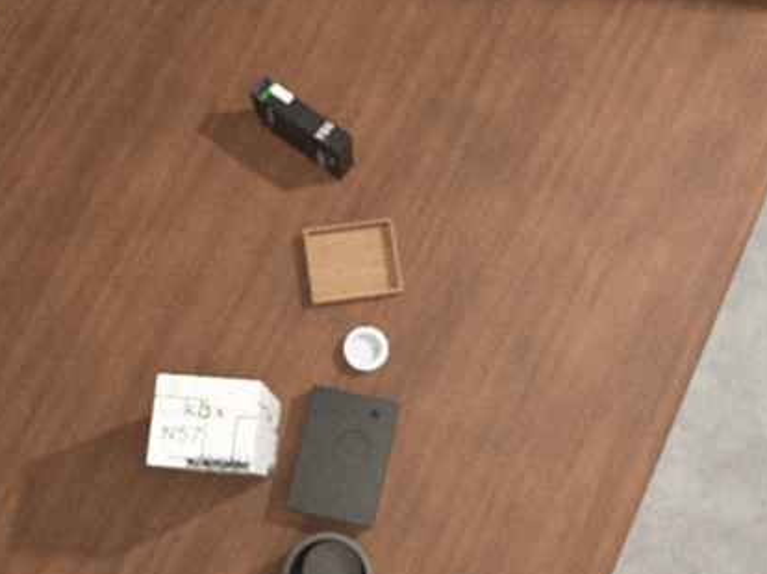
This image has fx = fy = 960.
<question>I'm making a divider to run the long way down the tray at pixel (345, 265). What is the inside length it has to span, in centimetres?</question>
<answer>6.5 centimeters</answer>
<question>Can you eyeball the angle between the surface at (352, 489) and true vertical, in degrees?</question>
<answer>90°</answer>
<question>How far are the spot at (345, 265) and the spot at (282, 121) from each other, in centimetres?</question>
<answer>12.2 centimeters</answer>
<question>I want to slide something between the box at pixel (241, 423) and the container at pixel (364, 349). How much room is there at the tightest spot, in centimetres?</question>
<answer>6.0 centimeters</answer>
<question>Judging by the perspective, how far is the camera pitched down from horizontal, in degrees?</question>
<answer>78°</answer>
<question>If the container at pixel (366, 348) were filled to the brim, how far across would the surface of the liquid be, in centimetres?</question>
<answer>2.4 centimeters</answer>
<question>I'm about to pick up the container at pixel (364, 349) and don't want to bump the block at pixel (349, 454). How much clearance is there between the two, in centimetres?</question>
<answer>2.0 centimeters</answer>
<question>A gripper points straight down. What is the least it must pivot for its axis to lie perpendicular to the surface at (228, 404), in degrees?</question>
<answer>0°</answer>
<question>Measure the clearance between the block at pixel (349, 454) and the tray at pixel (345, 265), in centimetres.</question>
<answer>6.3 centimeters</answer>
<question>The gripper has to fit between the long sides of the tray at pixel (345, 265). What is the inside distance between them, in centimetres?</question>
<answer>5.5 centimeters</answer>
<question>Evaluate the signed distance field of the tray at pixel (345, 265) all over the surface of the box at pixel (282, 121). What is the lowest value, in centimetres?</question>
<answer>4.0 centimeters</answer>
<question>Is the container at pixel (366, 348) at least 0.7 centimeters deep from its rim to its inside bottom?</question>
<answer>yes</answer>
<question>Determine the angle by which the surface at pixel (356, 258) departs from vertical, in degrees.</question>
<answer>90°</answer>
